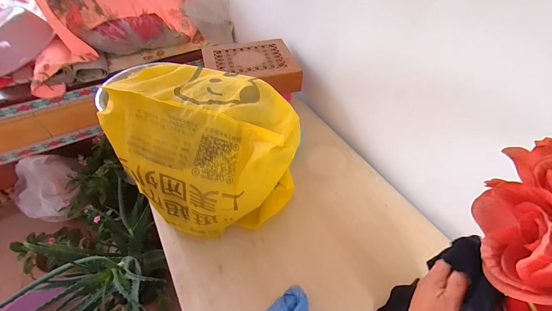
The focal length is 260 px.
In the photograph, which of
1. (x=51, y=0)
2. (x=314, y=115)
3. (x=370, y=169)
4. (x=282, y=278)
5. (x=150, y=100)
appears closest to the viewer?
(x=150, y=100)

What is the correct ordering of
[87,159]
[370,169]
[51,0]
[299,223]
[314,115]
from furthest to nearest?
[87,159]
[51,0]
[314,115]
[370,169]
[299,223]

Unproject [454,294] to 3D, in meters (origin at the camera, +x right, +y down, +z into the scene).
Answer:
(0.226, 0.176, 0.335)

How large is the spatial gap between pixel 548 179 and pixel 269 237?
1.684 ft

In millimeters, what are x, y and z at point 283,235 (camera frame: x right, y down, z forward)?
(19, 193, 637)

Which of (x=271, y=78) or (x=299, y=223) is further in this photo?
(x=271, y=78)

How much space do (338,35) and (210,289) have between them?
75.7cm

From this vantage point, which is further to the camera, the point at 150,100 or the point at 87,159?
the point at 87,159

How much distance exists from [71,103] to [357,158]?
4.452 ft

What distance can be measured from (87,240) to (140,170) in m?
0.986

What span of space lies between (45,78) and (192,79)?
0.952 m

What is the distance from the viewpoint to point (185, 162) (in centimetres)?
47.8

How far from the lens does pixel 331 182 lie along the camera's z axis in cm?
75.1

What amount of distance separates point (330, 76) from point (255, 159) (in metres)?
0.512

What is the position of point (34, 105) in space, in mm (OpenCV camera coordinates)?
(-1039, -213, 1129)

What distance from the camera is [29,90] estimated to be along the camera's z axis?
107.4 centimetres

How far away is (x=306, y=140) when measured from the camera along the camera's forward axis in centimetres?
85.6

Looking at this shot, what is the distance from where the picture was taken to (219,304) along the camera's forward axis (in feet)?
1.825

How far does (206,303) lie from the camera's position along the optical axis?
556 mm

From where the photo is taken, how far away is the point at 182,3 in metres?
1.309

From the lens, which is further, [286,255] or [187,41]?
[187,41]

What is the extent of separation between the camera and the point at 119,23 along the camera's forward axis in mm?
1136

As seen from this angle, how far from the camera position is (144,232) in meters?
0.966
